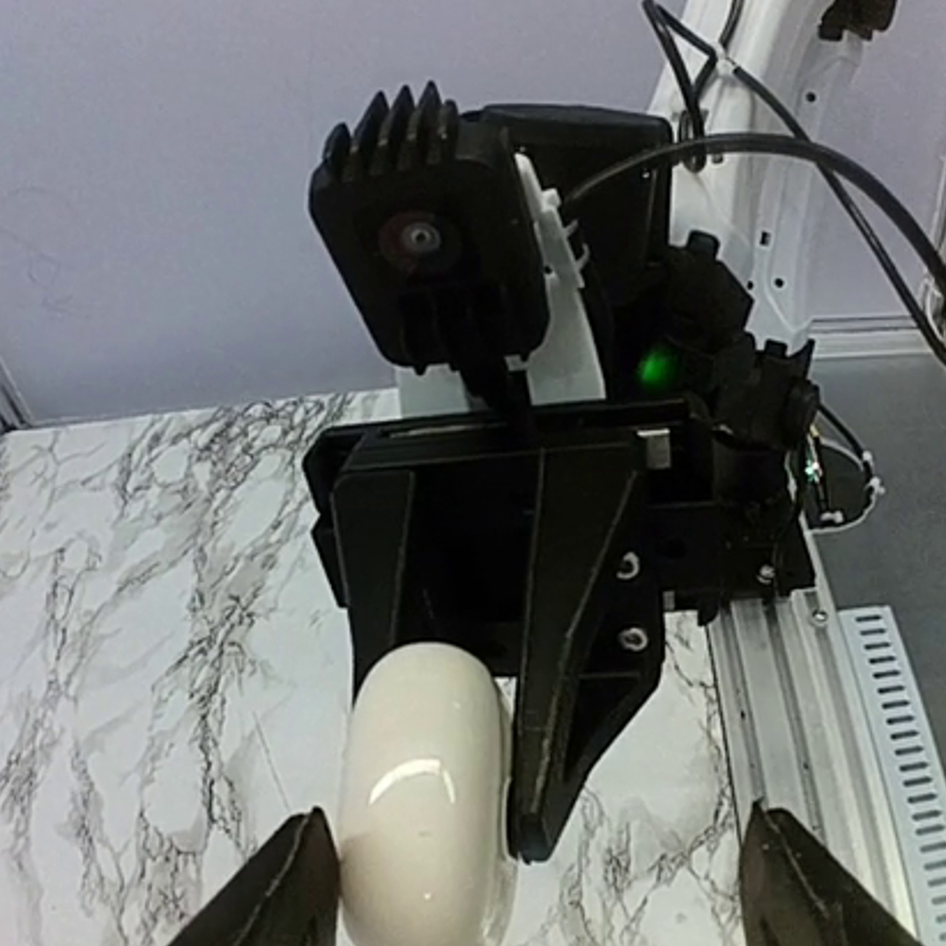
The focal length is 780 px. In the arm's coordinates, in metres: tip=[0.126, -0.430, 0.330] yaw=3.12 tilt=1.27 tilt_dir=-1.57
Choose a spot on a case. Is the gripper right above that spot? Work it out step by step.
Case: at (426, 827)
Spot straight below the gripper: below the picture
Gap right in the picture ~ -0.016 m
Gap up in the picture ~ 0.005 m
Picture right, in the arm's axes = (cos(yaw), sin(yaw)) = (cos(3.12), sin(3.12)) = (-1.000, 0.022)
Picture up, in the arm's axes = (-sin(yaw), cos(yaw)) = (-0.022, -1.000)
Move = gap right * picture right + gap up * picture up = -0.016 * (-1.000, 0.022) + 0.005 * (-0.022, -1.000) = (0.016, -0.005) m
New position = tip + move = (0.126, -0.430) + (0.016, -0.005) = (0.142, -0.435) m
Length of the move = sqrt(0.016**2 + (-0.005)**2) = 0.017 m
Lined up (within 0.02 m)? 0.017 < 0.02, so yes
